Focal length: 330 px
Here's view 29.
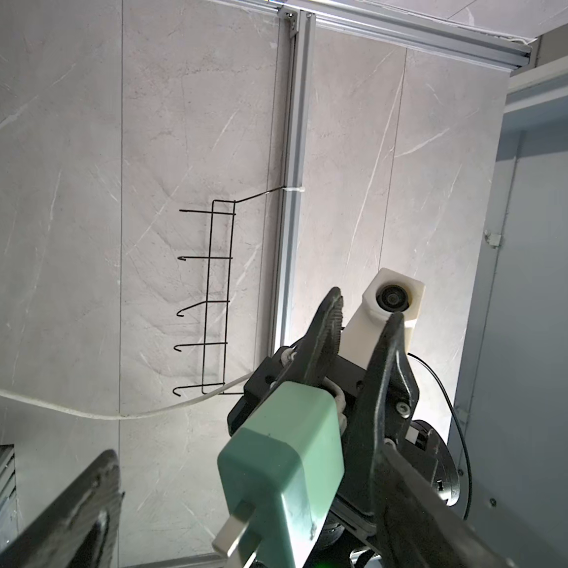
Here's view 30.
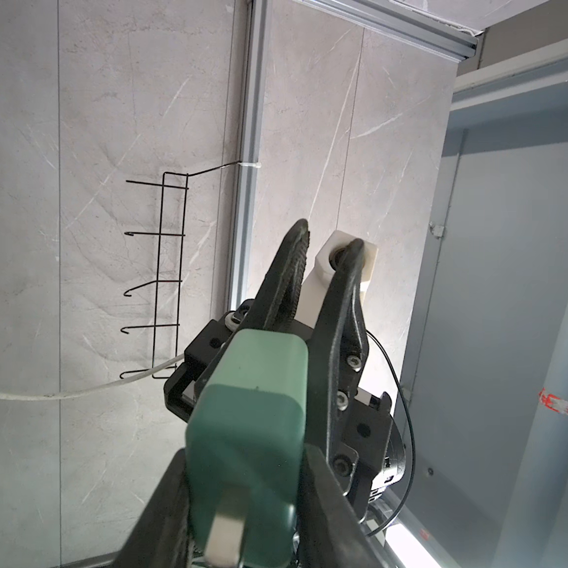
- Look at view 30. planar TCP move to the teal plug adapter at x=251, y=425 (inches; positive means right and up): 0.0, 1.2
